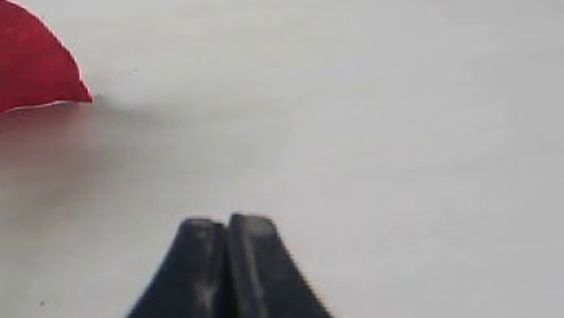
Operator: Measure the gap from the fingertips to the red flower at (x=23, y=68). [m] Roughly is fine. Format: JSON
Robot: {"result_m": 0.32}
